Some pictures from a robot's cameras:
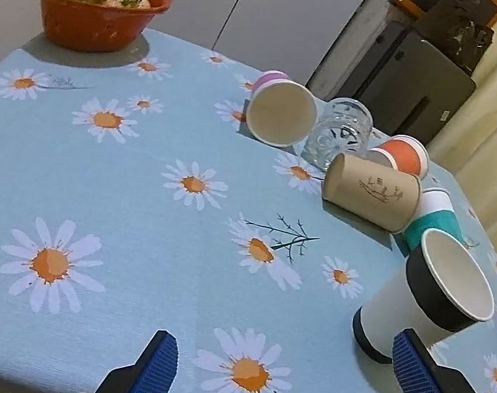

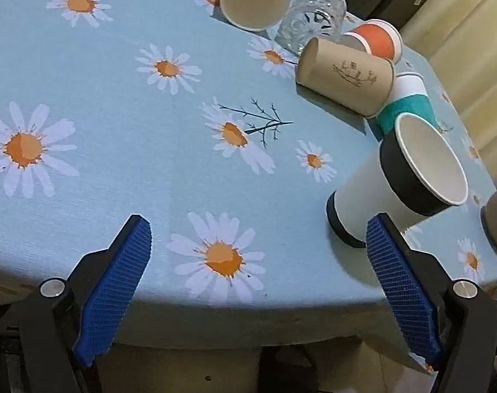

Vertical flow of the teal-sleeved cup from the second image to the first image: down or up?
Down
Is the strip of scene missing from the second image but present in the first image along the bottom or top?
Top
